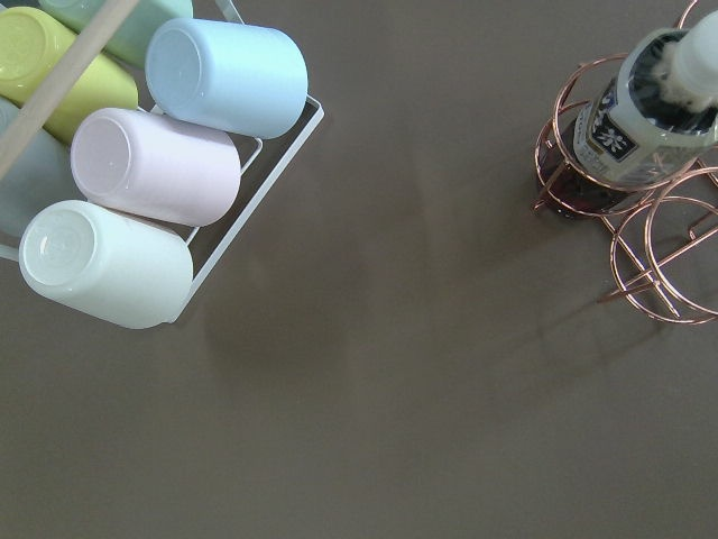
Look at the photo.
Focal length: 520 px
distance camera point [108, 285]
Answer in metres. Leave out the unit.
0.295

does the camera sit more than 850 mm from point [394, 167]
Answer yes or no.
no

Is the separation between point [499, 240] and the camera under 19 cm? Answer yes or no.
no

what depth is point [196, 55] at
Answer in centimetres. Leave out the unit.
29.8

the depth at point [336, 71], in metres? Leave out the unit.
0.464

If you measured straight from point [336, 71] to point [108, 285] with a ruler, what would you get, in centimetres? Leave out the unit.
27.9

